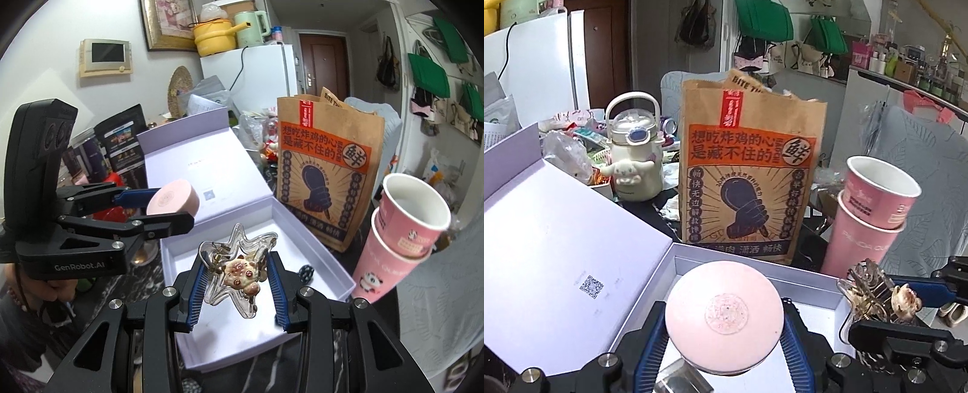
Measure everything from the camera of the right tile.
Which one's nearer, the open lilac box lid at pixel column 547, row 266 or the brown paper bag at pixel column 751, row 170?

open lilac box lid

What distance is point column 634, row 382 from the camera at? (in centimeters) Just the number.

6.1

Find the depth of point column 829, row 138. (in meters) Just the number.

2.034

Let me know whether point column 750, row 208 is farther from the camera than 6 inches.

Yes.

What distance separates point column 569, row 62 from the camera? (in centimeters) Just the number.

70.1

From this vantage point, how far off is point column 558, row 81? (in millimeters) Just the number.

703

